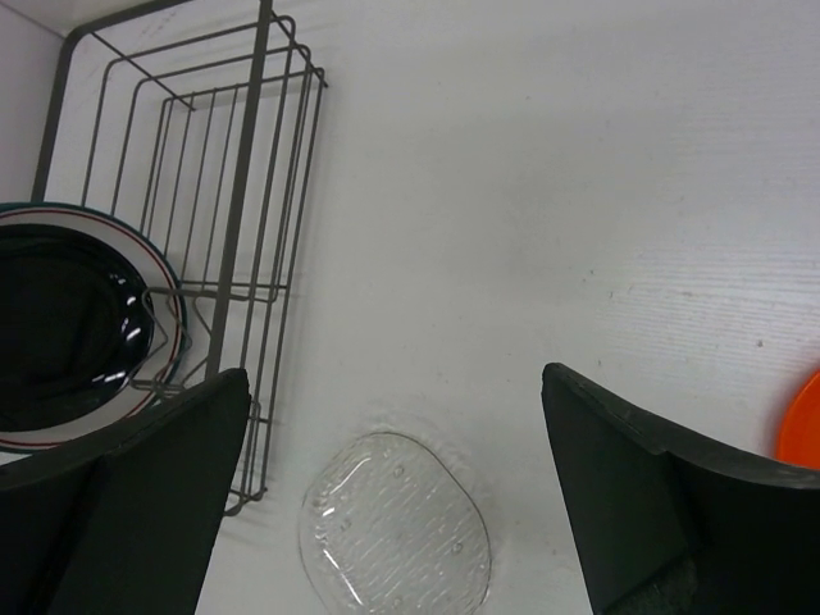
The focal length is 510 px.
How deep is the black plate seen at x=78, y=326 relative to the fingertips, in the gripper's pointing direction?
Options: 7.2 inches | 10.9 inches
7.2 inches

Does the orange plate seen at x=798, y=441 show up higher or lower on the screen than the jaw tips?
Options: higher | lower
lower

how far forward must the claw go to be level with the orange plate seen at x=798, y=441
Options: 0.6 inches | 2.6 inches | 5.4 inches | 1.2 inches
1.2 inches

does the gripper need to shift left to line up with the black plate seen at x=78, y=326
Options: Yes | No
Yes

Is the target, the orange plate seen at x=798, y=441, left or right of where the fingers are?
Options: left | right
right

